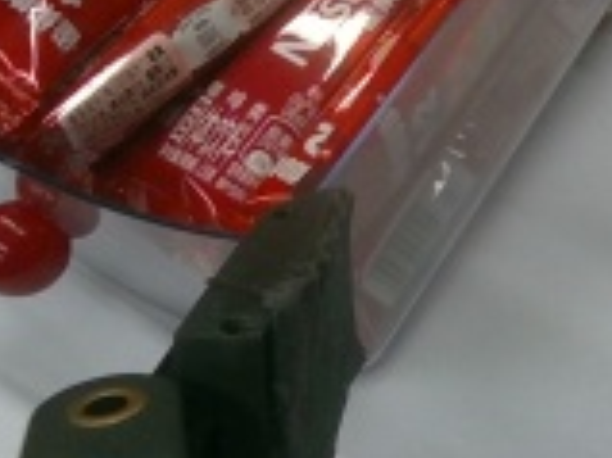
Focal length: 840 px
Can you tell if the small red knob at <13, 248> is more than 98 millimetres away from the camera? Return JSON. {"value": true}
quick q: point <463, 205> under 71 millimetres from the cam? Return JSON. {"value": false}
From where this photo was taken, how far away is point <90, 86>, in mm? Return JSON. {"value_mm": 151}
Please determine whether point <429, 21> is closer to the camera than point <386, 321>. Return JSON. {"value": true}
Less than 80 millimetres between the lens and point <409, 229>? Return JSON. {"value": false}
